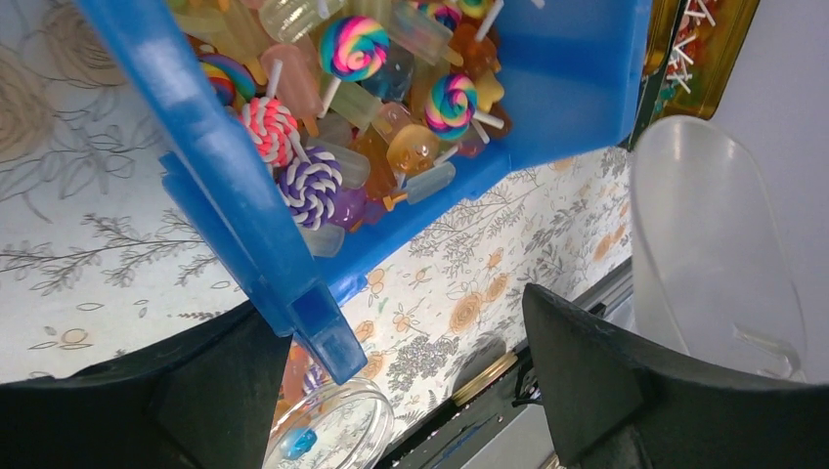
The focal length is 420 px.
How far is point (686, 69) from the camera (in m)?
0.418
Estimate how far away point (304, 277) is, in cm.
9.8
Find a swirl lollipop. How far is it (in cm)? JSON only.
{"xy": [355, 38], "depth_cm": 13.5}
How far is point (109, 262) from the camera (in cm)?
16.8
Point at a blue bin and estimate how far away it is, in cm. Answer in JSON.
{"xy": [571, 53], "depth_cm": 16.7}
